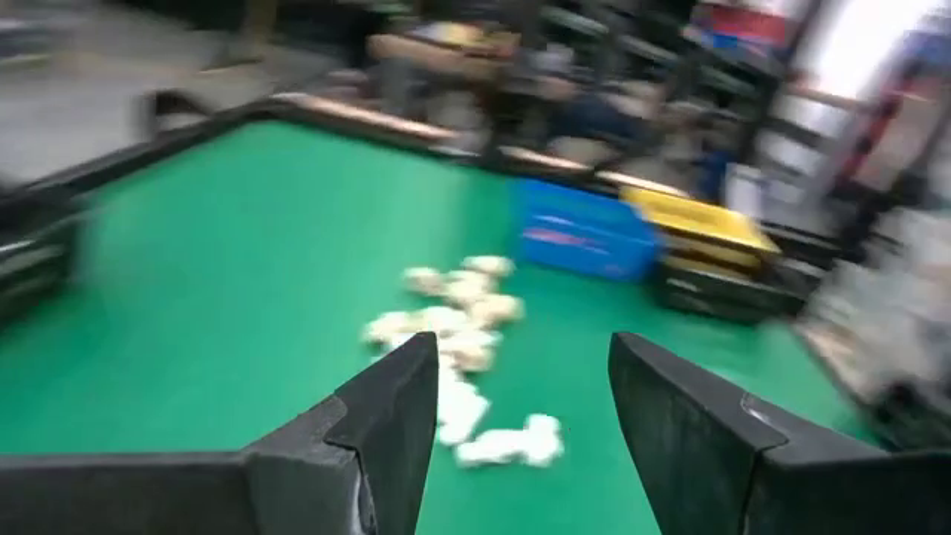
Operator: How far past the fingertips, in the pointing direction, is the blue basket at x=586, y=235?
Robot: Around 15.0 inches
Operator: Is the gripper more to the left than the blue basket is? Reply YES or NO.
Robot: YES
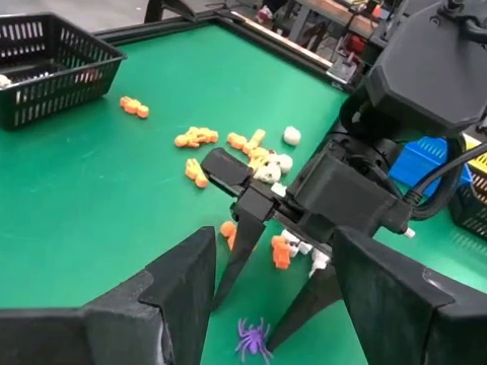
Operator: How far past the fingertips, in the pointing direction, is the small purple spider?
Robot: Around 3.2 inches
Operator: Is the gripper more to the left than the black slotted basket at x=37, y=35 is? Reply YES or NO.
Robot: NO
